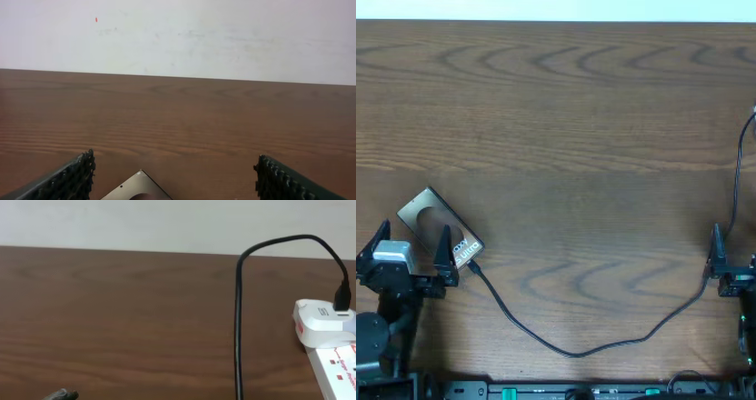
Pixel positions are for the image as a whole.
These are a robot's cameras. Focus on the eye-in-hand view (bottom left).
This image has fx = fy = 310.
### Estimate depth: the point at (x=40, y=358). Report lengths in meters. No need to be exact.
0.37

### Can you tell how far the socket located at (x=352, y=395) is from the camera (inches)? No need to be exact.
10

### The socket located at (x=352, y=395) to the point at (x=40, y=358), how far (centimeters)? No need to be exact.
33

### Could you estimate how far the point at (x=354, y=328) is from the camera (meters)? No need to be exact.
0.31

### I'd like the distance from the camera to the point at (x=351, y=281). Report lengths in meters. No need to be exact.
0.51

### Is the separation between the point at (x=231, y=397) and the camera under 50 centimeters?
Yes

